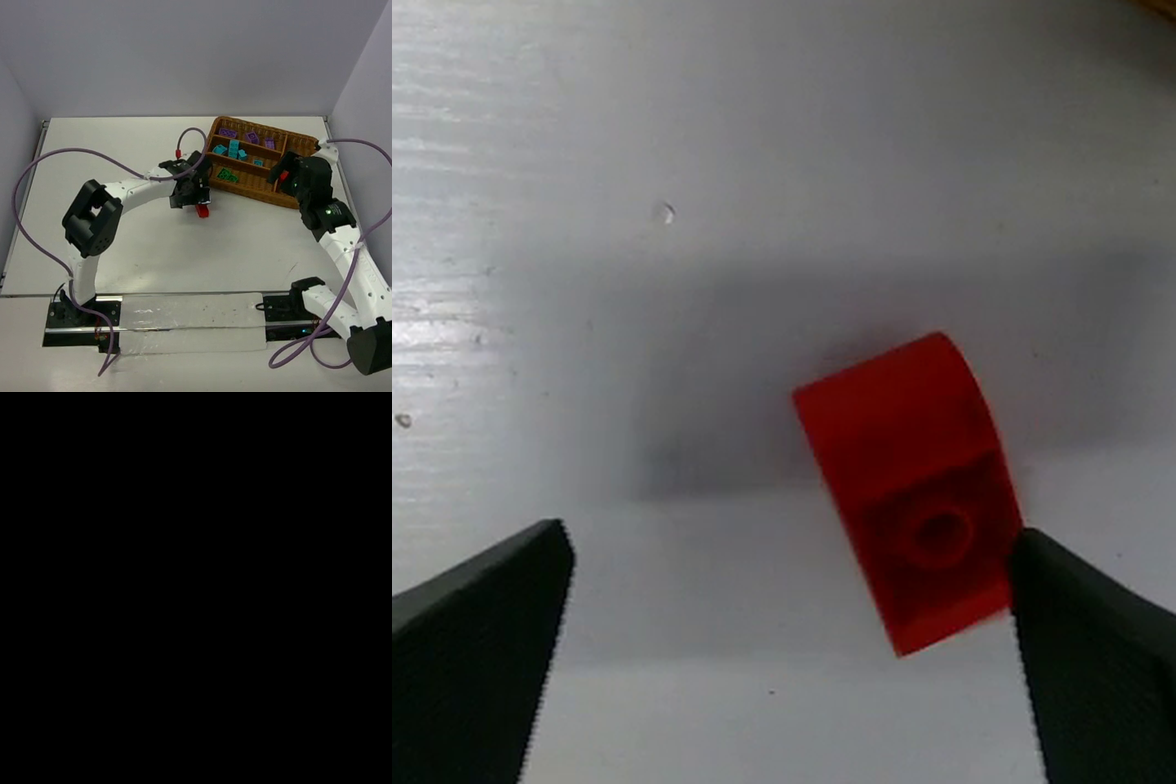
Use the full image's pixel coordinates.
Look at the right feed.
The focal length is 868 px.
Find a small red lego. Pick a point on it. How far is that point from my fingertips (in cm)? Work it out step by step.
Where the fingertips would meet: at (784, 539), depth ≈ 14.9 cm
Small red lego: at (916, 484), depth ≈ 15.4 cm
Ahead = object depth − fingertip depth = 15.4 − 14.9 = 0.5 cm
Right of the fingertips ≈ 2.3 cm
Down from the fingertips ≈ -0.9 cm
Distance = √(ahead² + right² + down²) = √(0.5² + 2.3² + (-0.9)²) = 2.5 cm
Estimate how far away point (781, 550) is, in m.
0.18
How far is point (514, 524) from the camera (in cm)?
17.3
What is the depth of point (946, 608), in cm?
16.7
